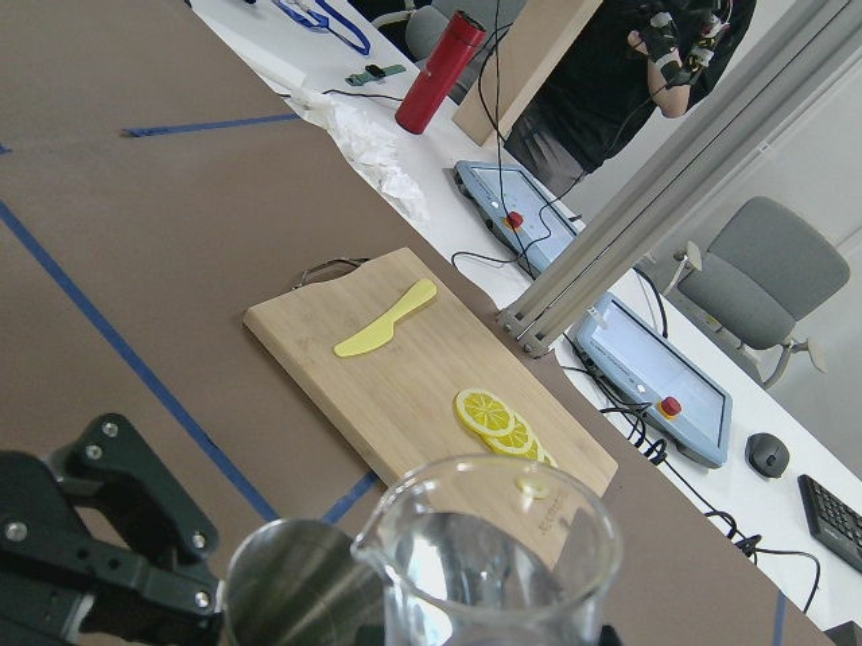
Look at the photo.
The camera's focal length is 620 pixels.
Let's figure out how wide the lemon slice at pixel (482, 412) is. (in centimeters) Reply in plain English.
roughly 5.8 cm
